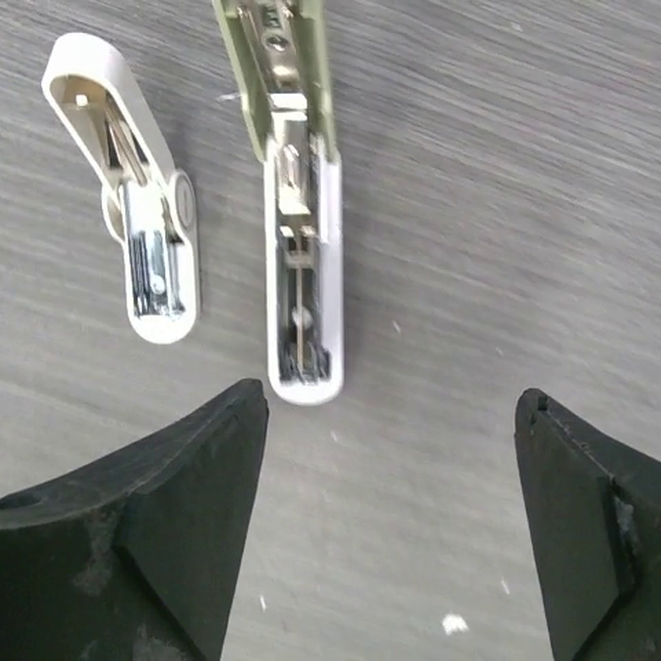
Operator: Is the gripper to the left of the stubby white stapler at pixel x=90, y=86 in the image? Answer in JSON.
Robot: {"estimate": false}
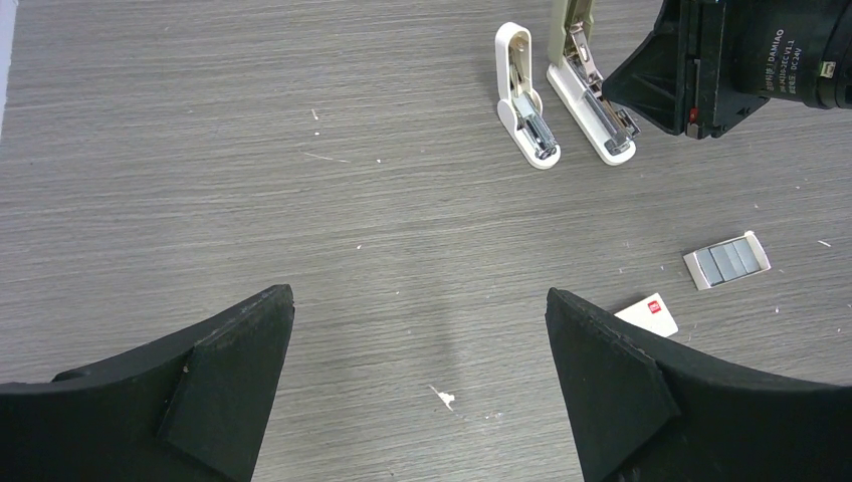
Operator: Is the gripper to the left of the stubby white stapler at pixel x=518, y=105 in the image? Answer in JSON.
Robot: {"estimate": true}
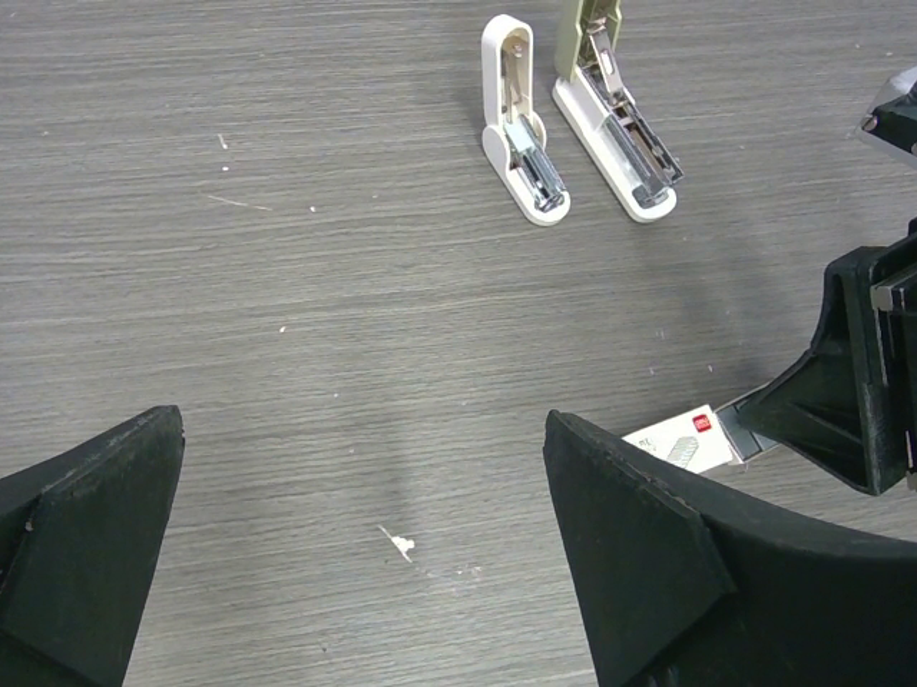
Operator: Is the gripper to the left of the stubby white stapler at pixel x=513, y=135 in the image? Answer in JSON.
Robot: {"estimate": true}
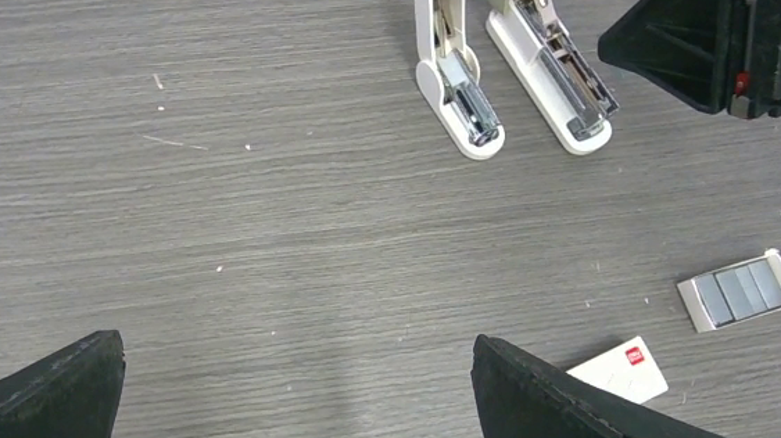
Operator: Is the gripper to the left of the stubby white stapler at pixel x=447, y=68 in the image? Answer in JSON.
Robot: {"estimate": true}
